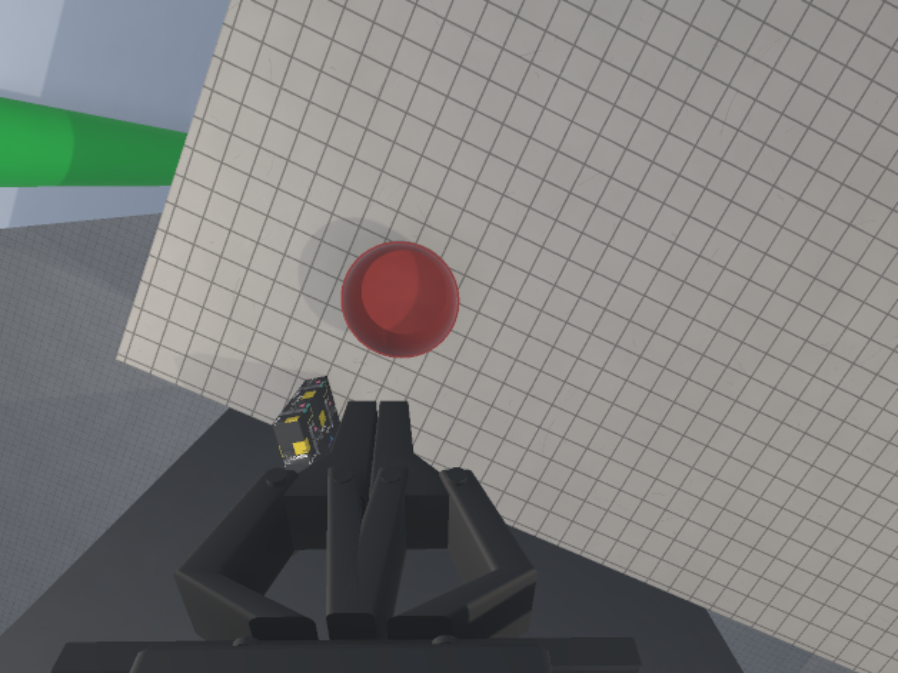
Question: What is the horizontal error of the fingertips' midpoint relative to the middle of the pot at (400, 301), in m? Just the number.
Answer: 0.038

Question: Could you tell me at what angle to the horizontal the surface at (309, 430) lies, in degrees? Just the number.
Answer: 89

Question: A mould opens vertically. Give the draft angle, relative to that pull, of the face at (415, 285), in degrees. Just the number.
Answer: 90

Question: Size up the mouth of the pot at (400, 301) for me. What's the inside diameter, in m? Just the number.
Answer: 0.098

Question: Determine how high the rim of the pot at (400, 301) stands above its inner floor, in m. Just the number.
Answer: 0.039

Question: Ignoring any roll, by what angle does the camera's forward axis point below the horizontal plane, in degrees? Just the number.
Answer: 75

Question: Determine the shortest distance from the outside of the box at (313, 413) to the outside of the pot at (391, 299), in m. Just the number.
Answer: 0.062

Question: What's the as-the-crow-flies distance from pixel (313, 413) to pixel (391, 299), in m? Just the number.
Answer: 0.124

